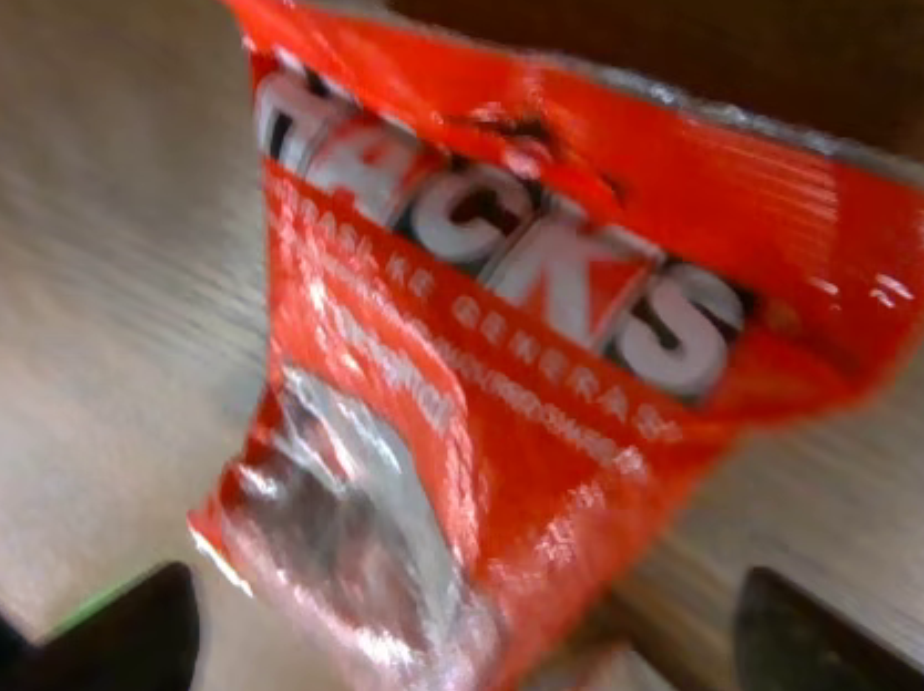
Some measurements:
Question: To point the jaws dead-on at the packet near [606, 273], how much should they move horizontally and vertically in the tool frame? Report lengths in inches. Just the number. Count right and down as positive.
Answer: (0.8, -1.5)

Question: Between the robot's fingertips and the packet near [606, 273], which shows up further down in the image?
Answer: the robot's fingertips

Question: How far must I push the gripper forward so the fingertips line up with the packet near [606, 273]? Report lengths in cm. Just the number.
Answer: 2.1

